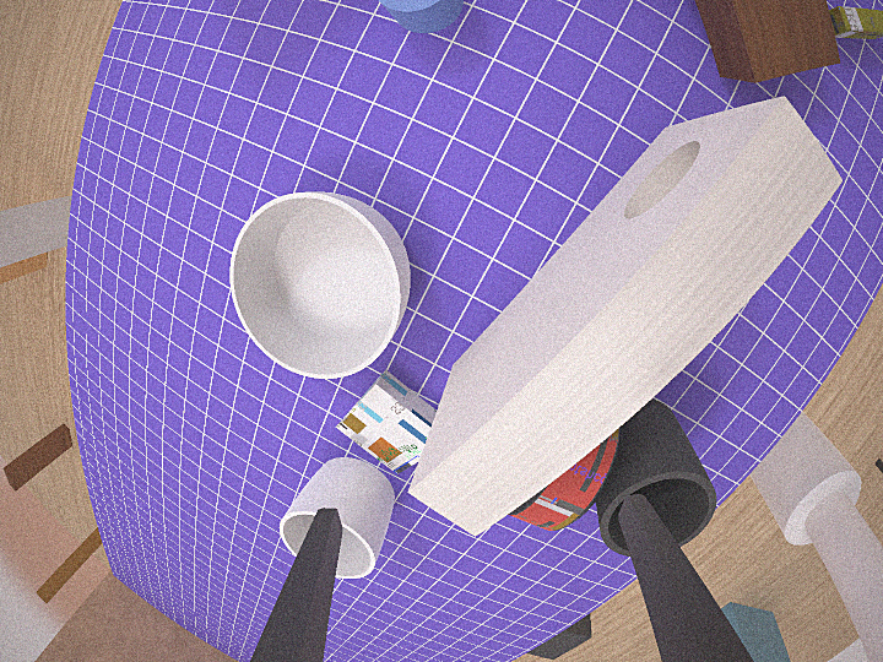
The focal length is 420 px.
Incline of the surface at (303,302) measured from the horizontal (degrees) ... 0
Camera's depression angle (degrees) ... 67
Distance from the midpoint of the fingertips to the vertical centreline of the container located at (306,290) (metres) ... 0.108
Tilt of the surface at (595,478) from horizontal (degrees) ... 27
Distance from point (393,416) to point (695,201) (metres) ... 0.217
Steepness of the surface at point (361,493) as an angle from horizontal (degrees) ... 87
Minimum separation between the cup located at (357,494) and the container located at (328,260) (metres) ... 0.090
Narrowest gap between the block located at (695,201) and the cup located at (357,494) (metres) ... 0.107
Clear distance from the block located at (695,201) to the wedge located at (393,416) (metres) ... 0.034
